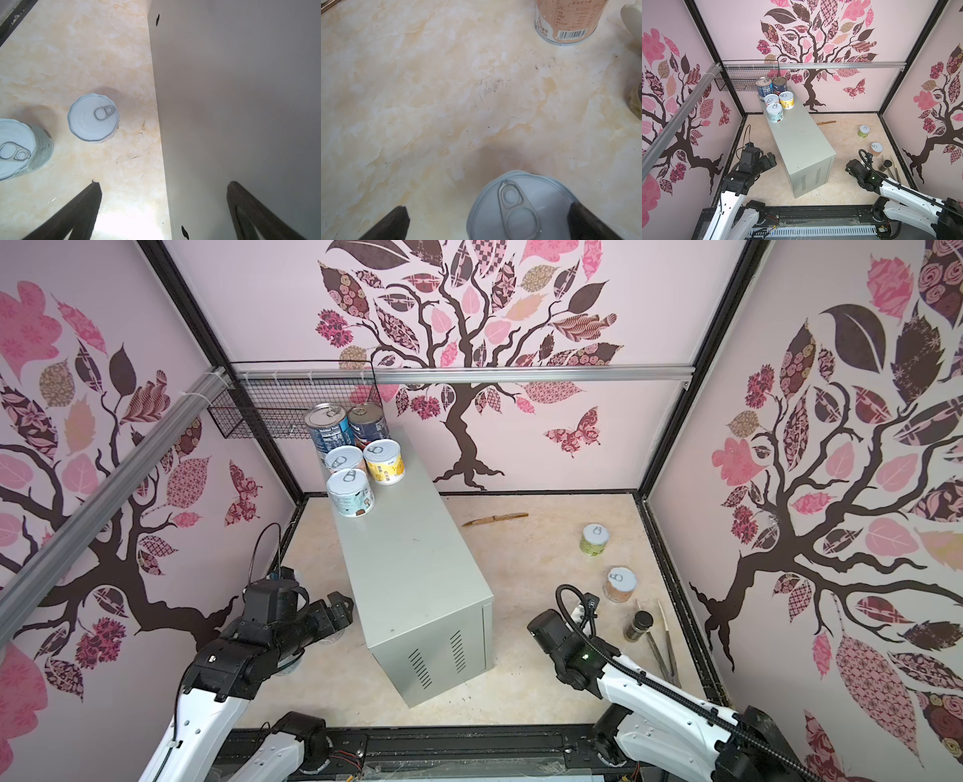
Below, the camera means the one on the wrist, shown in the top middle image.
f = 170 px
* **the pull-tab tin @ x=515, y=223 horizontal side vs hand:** right
